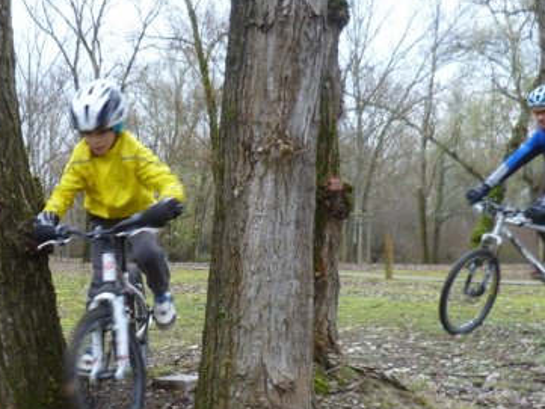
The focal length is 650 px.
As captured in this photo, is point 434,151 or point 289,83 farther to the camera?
point 434,151

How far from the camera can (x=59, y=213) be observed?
3.45m

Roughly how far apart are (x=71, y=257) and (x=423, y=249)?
21639mm

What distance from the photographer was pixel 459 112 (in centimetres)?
3332

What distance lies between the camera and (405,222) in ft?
159

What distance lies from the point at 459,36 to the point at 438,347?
21909 mm

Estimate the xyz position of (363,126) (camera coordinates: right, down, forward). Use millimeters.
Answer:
(4989, -4372, 37572)

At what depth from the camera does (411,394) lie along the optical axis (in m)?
4.13

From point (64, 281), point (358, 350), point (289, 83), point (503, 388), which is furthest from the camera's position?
point (64, 281)

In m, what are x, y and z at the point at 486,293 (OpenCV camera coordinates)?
(2.04, 0.86, 6.51)

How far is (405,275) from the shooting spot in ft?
61.8

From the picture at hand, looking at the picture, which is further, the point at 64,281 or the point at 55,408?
the point at 64,281

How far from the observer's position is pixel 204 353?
3.33m

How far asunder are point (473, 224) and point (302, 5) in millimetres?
46049

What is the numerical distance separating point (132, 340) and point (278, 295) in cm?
90

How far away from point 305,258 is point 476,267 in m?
3.69

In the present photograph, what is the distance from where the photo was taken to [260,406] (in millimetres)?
3127

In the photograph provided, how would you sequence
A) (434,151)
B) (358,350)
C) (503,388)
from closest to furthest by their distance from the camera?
(503,388)
(358,350)
(434,151)

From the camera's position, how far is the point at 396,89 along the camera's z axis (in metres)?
35.2

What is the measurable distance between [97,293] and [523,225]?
4362 millimetres

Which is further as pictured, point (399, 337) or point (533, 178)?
point (533, 178)

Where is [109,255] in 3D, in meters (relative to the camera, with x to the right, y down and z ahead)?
(-0.92, 0.29, 3.58)

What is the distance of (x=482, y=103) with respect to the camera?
31.1 m
